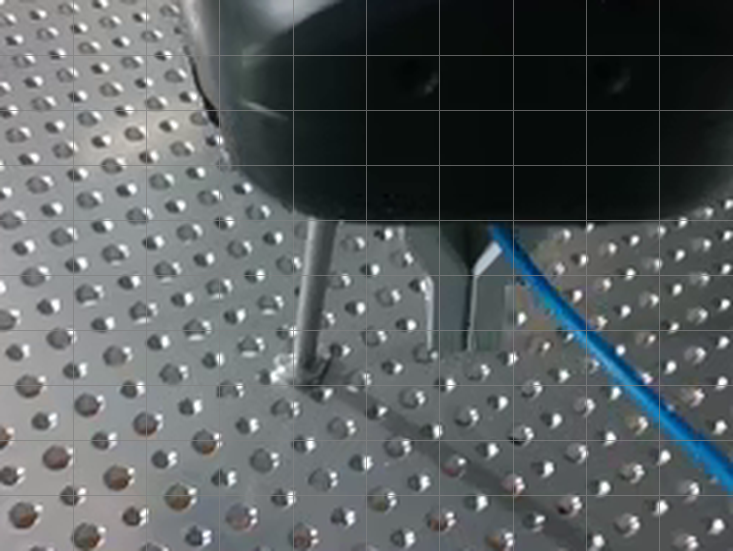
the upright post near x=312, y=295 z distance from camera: 27 centimetres
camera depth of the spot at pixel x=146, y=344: 31 centimetres
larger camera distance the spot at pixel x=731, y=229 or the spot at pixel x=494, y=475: the spot at pixel x=731, y=229
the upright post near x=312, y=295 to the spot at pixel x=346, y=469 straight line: 6 centimetres
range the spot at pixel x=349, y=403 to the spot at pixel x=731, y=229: 20 centimetres
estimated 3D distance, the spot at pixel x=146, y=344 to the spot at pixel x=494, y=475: 13 centimetres
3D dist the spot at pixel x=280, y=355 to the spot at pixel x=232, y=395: 2 centimetres
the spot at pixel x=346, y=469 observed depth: 29 centimetres
